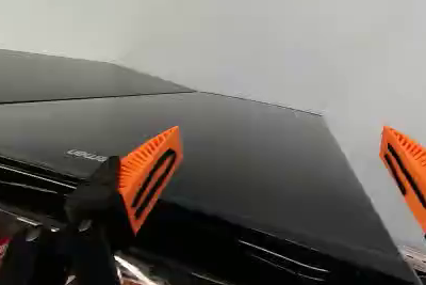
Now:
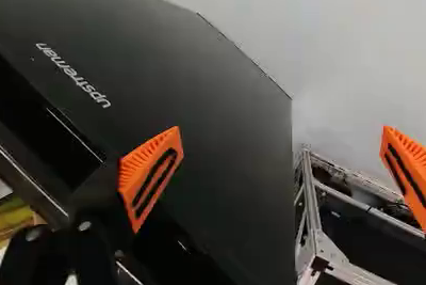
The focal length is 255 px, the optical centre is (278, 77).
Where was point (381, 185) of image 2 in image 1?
[409, 252]
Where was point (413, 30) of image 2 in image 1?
[414, 84]
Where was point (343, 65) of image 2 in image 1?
[349, 126]
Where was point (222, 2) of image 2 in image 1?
[225, 78]
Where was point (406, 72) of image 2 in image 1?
[414, 126]
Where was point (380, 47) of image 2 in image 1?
[384, 104]
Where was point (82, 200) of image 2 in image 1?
on the gripper
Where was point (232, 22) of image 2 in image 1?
[236, 96]
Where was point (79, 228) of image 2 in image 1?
on the gripper
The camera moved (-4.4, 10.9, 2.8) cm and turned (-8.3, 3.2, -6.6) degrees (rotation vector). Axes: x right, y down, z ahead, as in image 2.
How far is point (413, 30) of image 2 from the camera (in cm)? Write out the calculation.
Match in image 1: (414, 84)
Lens distortion: small
With the camera's turn undone = (414, 84) rotated by (8.3, -3.2, 6.6) degrees = (397, 62)
Disparity in y = 62 - 30 = 32 px
Pixels from centre = 62 - 77 = -15 px
Depth = (focal length × move down - pixels from centre × move ahead) / disparity = (255 × 10.9 - (-15) × 2.8) / 32 = (2779.5 - (-42)) / 32 = 2821.5 / 32 = 88.2 cm
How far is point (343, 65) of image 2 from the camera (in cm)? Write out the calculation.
Match in image 1: (349, 126)
Lens distortion: small
With the camera's turn undone = (349, 126) rotated by (8.3, -3.2, 6.6) degrees = (329, 95)
Disparity in y = 95 - 65 = 30 px
Pixels from centre = 95 - 77 = 18 px
Depth = (focal length × move down - pixels from centre × move ahead) / disparity = (255 × 10.9 - 18 × 2.8) / 30 = (2779.5 - 50.4) / 30 = 2729.1 / 30 = 91.0 cm
